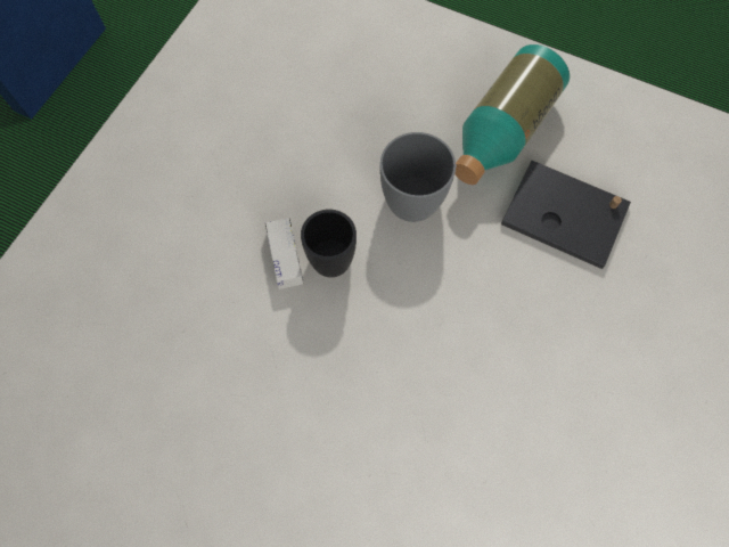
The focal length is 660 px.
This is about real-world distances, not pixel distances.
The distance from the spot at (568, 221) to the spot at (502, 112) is 13.1 cm.
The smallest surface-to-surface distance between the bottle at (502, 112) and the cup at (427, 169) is 0.9 cm.
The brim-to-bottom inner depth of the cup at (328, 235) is 5.2 cm.
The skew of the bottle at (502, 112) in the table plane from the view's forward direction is 35 deg.
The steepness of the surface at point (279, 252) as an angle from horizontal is 0 deg.
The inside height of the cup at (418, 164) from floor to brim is 6.7 cm.
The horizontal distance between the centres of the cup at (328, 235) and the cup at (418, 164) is 11.0 cm.
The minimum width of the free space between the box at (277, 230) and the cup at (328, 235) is 0.9 cm.
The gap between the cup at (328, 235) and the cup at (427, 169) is 4.7 cm.
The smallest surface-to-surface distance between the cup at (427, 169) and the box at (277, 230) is 9.8 cm.
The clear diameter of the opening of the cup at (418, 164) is 6.9 cm.
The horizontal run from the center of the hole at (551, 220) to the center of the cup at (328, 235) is 23.0 cm.
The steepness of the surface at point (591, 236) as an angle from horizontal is 0 deg.
